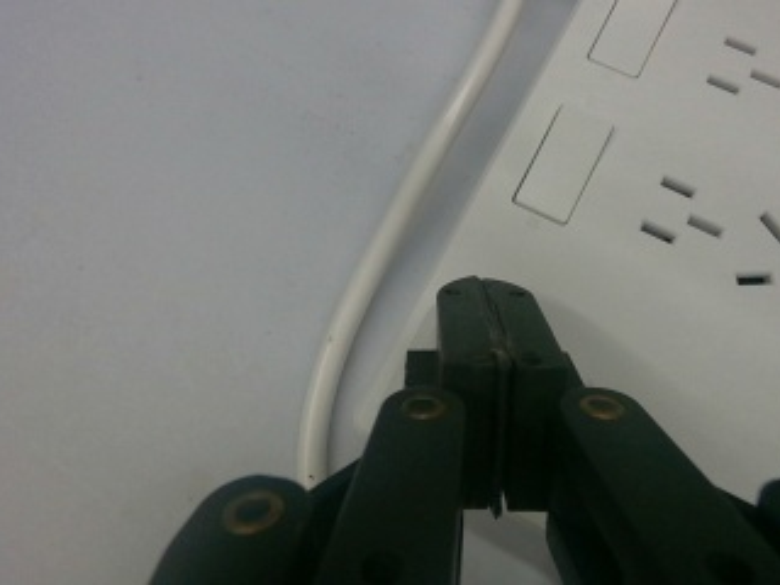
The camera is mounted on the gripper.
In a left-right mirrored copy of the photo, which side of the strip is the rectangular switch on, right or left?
Right
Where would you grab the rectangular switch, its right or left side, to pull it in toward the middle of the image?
Left
